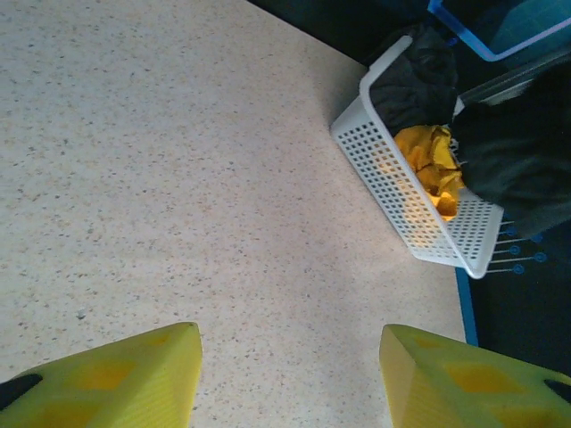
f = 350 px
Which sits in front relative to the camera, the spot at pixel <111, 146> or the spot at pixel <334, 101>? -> The spot at pixel <111, 146>
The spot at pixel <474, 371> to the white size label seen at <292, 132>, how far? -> Not in frame
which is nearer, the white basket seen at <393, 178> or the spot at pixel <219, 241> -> The spot at pixel <219, 241>
